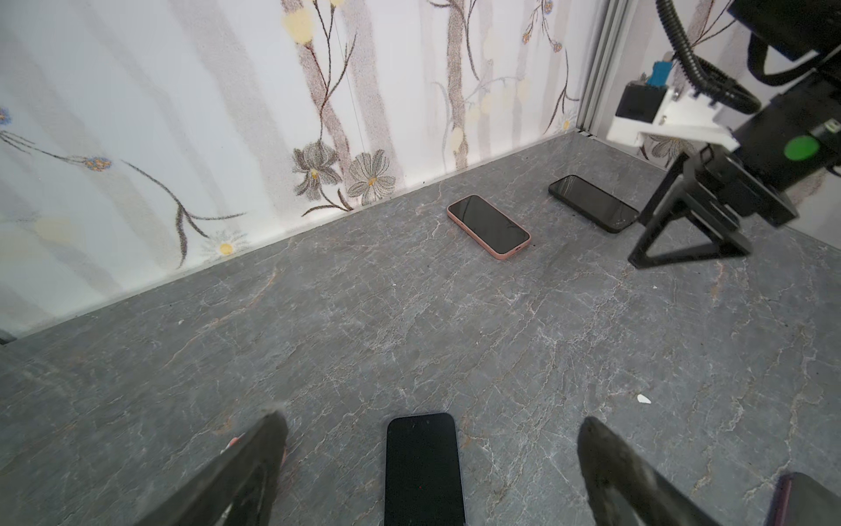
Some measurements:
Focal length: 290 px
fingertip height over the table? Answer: Around 0.228 meters
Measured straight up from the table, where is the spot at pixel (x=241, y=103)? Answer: Around 0.193 meters
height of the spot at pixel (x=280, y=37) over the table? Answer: Around 0.256 meters
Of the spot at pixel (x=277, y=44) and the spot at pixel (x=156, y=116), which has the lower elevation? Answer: The spot at pixel (x=156, y=116)
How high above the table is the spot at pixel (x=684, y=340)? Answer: Around 0.000 meters
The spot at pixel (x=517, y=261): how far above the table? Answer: Around 0.000 meters
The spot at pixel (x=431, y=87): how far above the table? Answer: Around 0.151 meters
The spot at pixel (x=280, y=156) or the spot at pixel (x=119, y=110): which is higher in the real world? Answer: The spot at pixel (x=119, y=110)
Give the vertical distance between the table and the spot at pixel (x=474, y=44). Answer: Around 0.201 meters
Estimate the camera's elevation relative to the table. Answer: Around 0.330 meters
